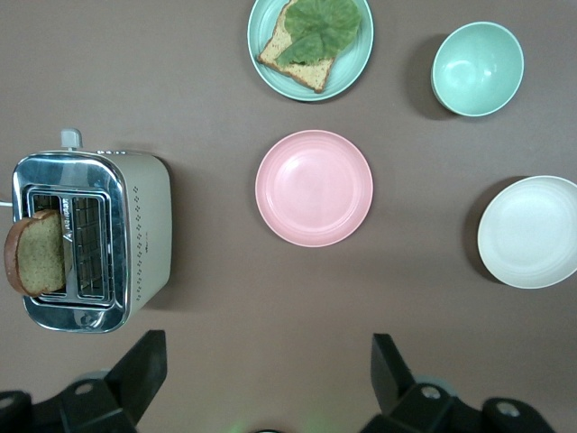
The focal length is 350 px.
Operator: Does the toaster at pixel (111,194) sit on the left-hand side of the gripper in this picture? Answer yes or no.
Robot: yes
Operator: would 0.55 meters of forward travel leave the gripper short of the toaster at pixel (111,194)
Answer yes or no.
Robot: no
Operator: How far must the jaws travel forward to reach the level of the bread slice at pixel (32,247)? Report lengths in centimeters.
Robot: 27.0 centimeters
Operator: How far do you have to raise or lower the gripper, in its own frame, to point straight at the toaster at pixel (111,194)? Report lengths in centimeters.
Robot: up by 7.1 centimeters
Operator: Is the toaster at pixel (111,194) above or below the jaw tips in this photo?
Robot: above
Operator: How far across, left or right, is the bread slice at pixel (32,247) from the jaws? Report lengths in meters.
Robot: left by 0.313 meters
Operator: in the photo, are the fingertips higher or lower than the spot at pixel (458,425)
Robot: higher
